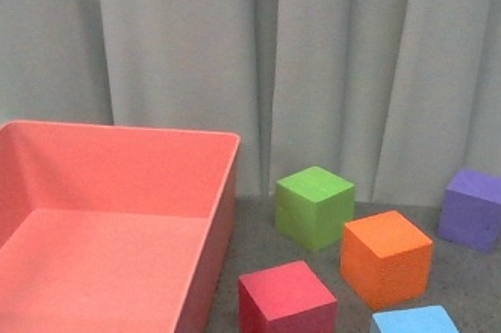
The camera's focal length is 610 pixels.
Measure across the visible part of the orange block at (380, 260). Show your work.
True size ≈ 9.2 cm
Edge pixels: (341, 271), (432, 247)
Size in the image = √((432 − 341)² + (271 − 247)²) = 94 px
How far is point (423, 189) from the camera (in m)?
0.716
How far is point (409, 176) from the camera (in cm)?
70.5
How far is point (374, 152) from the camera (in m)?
0.713
